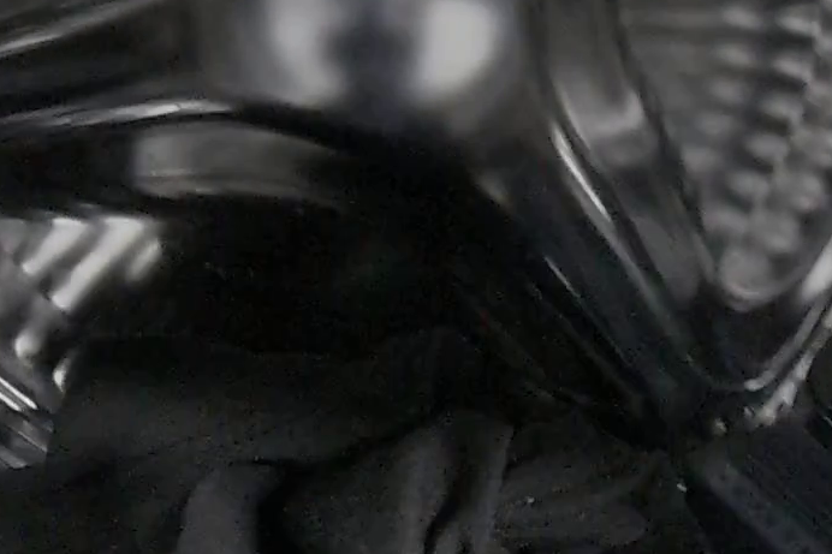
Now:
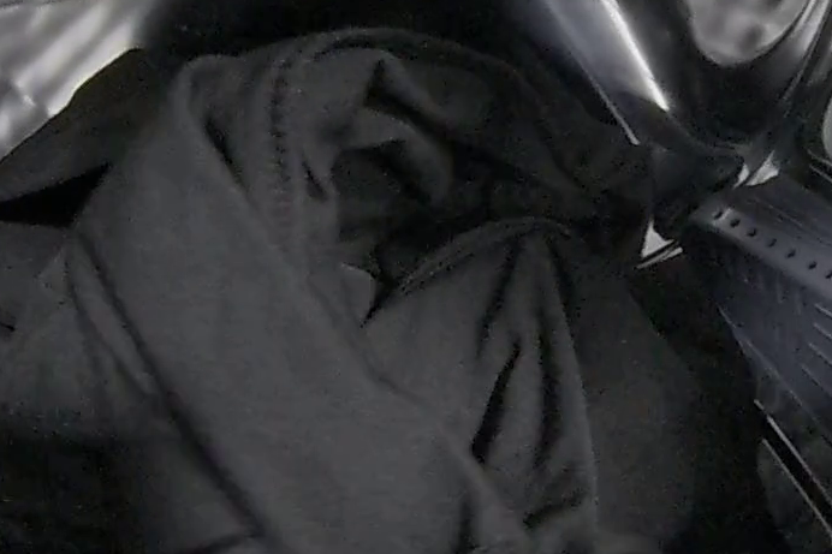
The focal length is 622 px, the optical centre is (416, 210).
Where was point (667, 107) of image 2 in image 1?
[677, 346]
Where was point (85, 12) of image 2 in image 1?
[113, 227]
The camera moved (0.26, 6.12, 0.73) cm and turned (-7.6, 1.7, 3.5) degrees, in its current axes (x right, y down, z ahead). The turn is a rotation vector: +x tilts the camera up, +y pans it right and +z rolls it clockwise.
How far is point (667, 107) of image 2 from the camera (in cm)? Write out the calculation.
Match in image 1: (677, 346)
Lens distortion: too large to triangulate
Depth ≈ 24.7 cm
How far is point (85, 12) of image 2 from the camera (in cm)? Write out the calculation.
Match in image 1: (113, 227)
Lens distortion: too large to triangulate
Depth ≈ 22.0 cm
